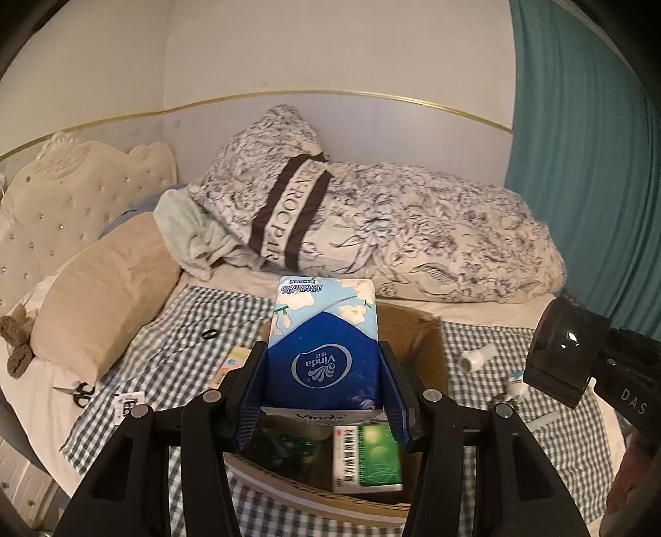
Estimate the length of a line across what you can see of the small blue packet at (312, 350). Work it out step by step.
Physical size ≈ 4.9 cm
Endpoints: (268, 348), (378, 353)
Size in pixels = sqrt((378 - 268)^2 + (353 - 348)^2) = 110 px
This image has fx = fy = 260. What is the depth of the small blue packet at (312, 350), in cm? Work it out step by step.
Depth = focal length * physical size / size in pixels = 260 * 4.9 / 110 = 11.6 cm
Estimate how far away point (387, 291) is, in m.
0.60
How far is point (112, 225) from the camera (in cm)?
86.4
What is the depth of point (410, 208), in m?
0.64
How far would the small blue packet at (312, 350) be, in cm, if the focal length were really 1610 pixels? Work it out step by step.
Depth = focal length * physical size / size in pixels = 1610 * 4.9 / 110 = 71.7 cm
